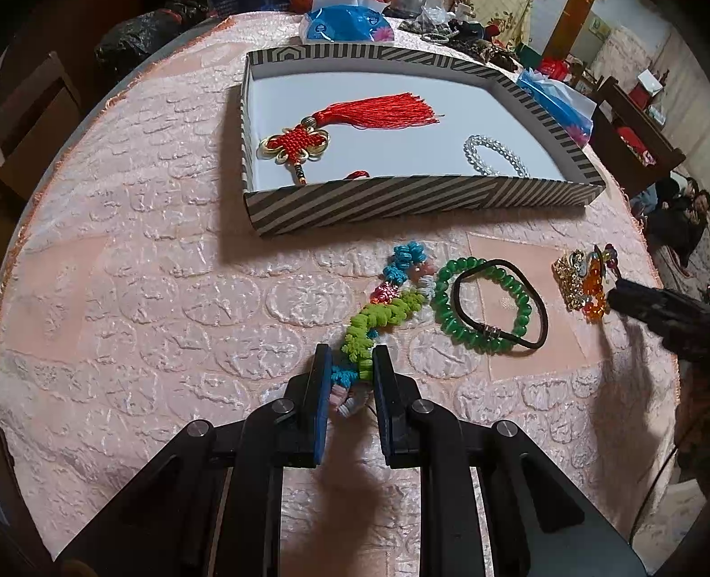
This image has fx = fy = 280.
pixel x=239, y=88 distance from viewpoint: 21.7 centimetres
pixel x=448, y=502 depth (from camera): 4.5 centimetres
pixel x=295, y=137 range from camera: 17.5 centimetres
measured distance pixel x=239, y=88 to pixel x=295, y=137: 13.5 centimetres
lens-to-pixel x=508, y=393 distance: 13.1 centimetres
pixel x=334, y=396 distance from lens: 11.8 centimetres
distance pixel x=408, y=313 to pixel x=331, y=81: 24.9 centimetres
